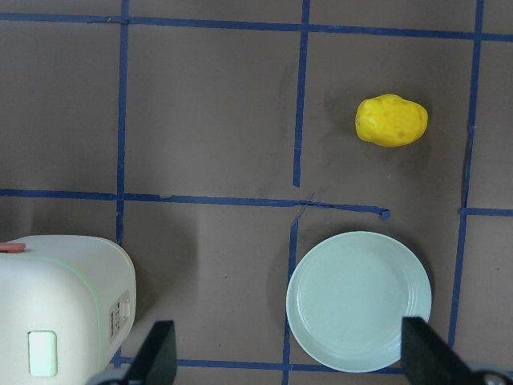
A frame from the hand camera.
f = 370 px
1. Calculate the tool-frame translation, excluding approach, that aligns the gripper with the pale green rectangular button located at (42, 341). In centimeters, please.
Left by 21.3 cm; down by 9.6 cm.
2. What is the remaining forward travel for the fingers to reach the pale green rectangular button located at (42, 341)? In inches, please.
About 6.9 in.
